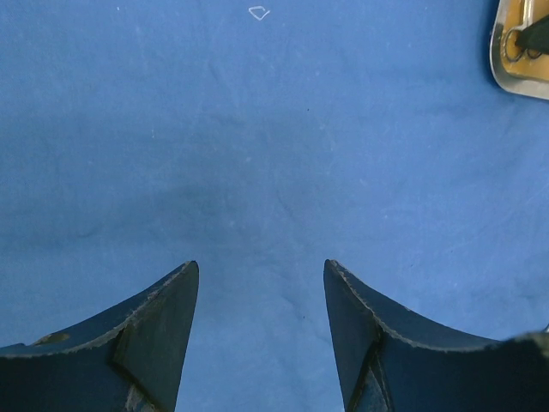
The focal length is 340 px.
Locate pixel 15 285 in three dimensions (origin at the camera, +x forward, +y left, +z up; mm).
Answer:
(182, 146, -42)

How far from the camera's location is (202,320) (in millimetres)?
227

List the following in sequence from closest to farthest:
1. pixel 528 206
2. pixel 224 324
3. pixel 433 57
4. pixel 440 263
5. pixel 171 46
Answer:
1. pixel 171 46
2. pixel 224 324
3. pixel 433 57
4. pixel 440 263
5. pixel 528 206

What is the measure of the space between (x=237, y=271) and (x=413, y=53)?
205mm

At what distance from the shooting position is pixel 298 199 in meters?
0.23

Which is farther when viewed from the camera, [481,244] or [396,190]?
[481,244]

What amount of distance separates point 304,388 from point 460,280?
174mm

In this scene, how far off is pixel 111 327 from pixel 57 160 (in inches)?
5.42

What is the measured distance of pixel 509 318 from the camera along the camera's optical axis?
361mm

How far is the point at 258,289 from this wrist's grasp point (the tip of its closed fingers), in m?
0.10

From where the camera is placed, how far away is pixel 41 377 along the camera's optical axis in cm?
4.8

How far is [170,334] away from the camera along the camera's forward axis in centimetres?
10.6

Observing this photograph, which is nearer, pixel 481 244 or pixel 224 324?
pixel 224 324

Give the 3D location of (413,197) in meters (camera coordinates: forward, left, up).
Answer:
(0.273, -0.109, 0.009)

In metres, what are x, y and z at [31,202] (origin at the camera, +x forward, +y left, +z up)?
(0.177, 0.133, 0.004)

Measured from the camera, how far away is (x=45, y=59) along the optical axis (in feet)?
0.55

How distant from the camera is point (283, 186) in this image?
228 mm

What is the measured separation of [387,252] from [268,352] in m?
0.12

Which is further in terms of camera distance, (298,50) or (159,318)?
(298,50)

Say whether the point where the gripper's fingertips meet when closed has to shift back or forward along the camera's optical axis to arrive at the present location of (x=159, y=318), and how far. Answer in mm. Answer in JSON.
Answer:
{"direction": "back", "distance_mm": 52}

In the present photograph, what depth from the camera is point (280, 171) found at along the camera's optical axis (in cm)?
22.5

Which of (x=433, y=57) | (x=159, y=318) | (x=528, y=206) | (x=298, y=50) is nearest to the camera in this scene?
(x=159, y=318)

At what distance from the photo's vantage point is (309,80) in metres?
0.22

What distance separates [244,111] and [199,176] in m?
0.05

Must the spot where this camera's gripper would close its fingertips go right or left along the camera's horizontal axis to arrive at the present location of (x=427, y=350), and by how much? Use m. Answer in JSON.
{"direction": "right", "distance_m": 0.031}

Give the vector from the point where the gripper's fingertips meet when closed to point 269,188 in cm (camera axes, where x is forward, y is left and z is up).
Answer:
(7.6, -0.1, 3.8)

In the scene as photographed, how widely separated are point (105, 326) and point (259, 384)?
20.8cm
